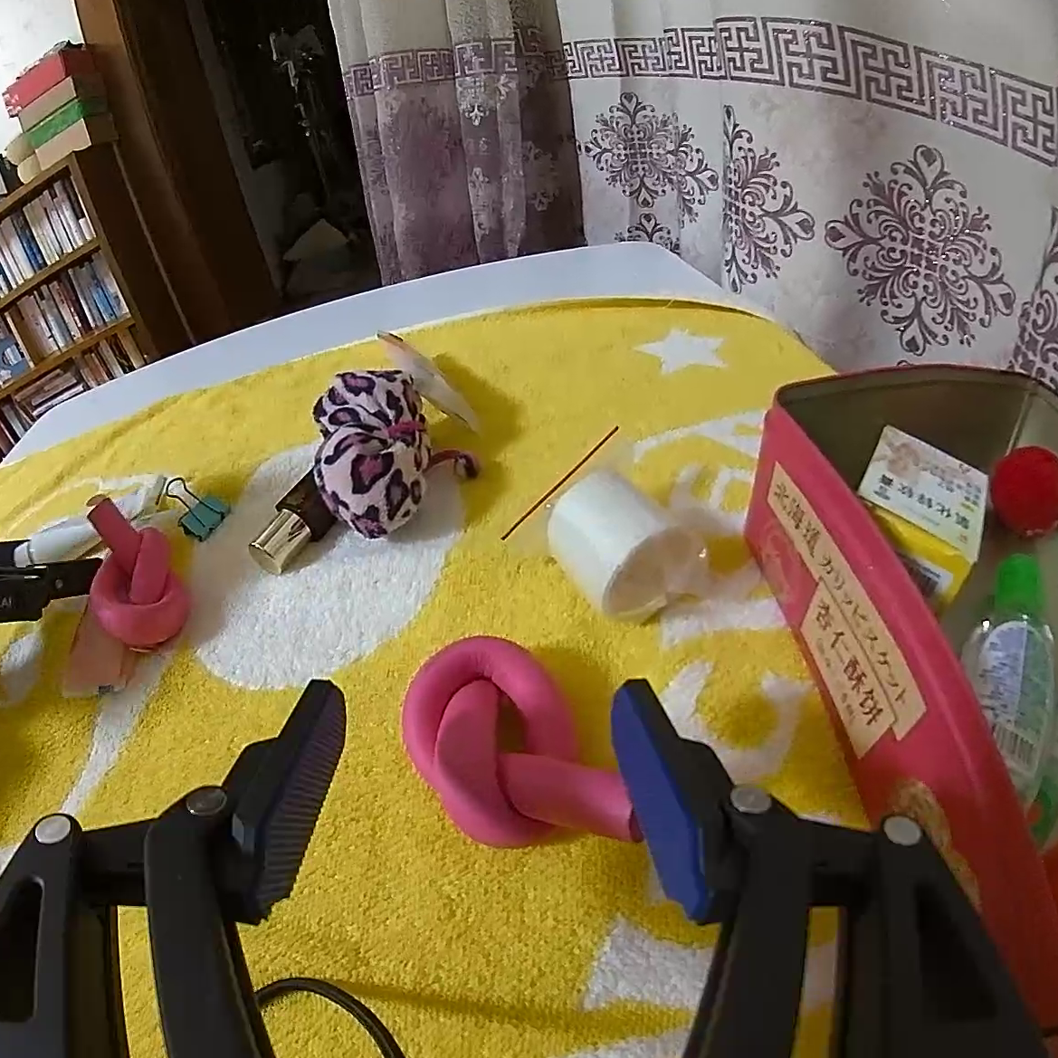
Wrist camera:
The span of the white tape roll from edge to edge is 5.0 cm.
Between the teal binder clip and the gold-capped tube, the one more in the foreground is the gold-capped tube.
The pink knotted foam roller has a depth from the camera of 13.7 cm.
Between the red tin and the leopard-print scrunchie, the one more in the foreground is the red tin.
